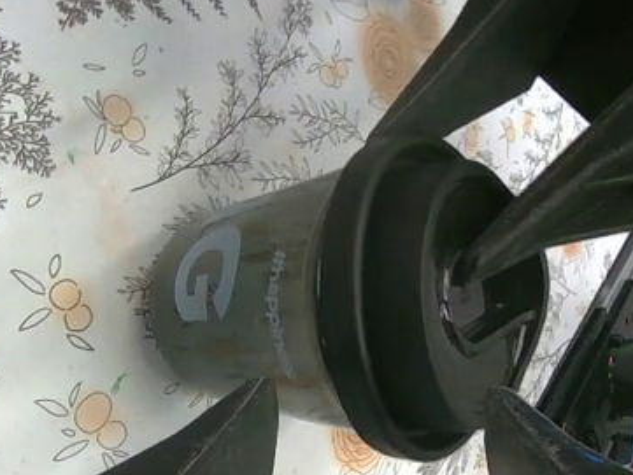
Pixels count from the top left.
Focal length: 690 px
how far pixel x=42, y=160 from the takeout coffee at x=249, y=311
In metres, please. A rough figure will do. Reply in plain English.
The direct distance between pixel x=42, y=160 and the takeout coffee at x=249, y=311 works out to 0.08 m.
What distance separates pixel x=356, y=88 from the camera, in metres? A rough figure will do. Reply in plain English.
In this image, the depth of pixel x=356, y=88 is roughly 0.32 m.
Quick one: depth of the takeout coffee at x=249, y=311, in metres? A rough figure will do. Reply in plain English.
Seen from the camera, the takeout coffee at x=249, y=311 lies at a depth of 0.18 m.
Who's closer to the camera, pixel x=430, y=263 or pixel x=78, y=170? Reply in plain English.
Checking pixel x=430, y=263 against pixel x=78, y=170, the one with less depth is pixel x=430, y=263.
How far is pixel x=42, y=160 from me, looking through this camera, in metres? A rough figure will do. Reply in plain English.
The camera sees pixel x=42, y=160 at a depth of 0.21 m.
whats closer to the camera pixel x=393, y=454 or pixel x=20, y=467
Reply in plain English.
Between pixel x=393, y=454 and pixel x=20, y=467, the one more in the foreground is pixel x=393, y=454.
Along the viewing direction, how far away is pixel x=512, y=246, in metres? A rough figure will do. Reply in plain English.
The distance from the camera to pixel x=512, y=246 is 0.17 m.
